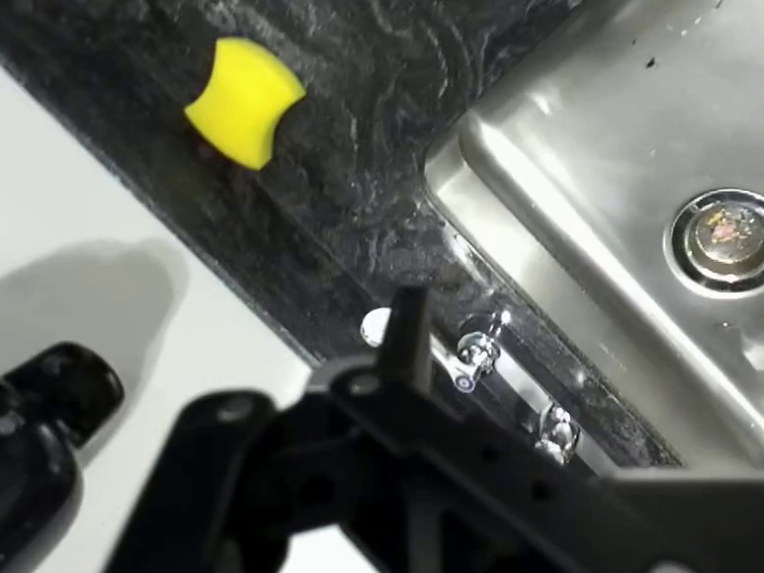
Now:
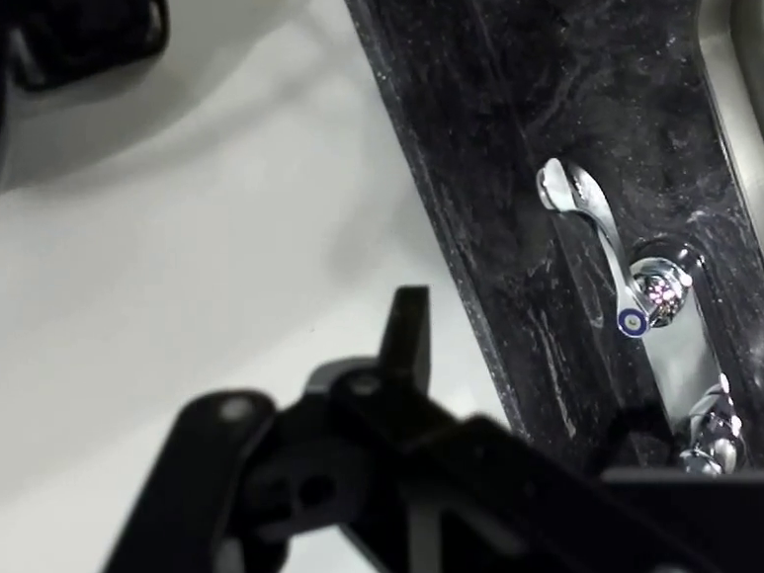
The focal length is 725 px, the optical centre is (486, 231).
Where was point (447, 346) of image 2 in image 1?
hidden
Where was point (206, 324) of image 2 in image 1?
hidden
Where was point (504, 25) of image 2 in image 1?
[320, 226]
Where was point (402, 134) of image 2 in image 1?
[278, 334]
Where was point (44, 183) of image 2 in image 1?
[89, 471]
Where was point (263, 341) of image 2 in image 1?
hidden
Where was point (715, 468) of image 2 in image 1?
[567, 445]
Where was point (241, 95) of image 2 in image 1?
[170, 367]
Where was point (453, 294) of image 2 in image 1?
hidden
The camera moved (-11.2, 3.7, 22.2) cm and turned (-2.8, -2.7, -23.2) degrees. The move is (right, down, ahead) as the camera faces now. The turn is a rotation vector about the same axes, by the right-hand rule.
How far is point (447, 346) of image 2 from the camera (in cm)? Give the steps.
Same point in image 1: hidden, so can't triangulate
Depth by eye ≈ 37.8 cm
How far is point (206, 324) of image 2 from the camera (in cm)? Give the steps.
Same point in image 1: hidden, so can't triangulate
Depth by eye ≈ 27.2 cm
